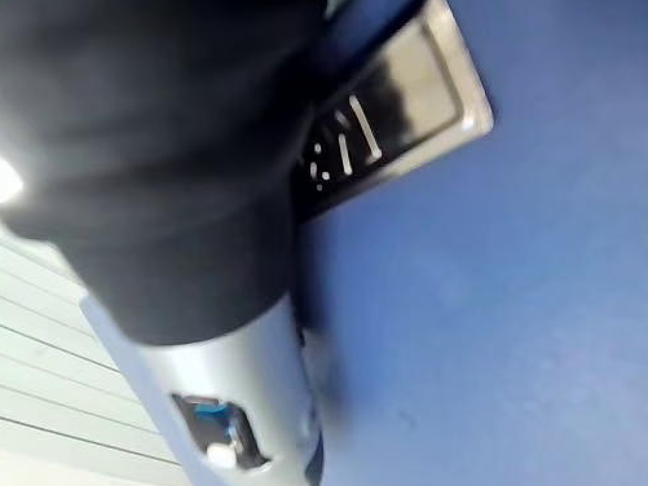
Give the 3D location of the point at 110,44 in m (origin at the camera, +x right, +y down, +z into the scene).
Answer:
(-0.040, -0.037, 0.076)

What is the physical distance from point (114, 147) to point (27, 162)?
1.6 centimetres

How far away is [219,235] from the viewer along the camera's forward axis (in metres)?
0.095

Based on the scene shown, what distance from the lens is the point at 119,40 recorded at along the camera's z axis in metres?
0.076

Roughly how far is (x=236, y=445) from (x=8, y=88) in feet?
0.352

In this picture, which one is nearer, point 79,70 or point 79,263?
point 79,70

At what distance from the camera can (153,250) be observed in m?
0.097

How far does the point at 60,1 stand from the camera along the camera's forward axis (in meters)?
0.072

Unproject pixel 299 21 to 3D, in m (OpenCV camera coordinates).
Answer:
(-0.006, -0.049, 0.089)

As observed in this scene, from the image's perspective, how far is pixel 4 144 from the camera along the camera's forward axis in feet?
0.214

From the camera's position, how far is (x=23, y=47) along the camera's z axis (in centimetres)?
7.5

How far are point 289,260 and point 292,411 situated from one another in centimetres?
5.7

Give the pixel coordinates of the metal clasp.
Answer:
[396, 95]

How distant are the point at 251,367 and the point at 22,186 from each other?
3.00 inches

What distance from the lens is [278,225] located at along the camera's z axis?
9.0 cm

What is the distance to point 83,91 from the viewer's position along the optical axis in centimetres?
8.0

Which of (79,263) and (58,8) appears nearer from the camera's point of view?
(58,8)

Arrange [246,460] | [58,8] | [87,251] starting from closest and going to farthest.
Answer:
[58,8], [87,251], [246,460]
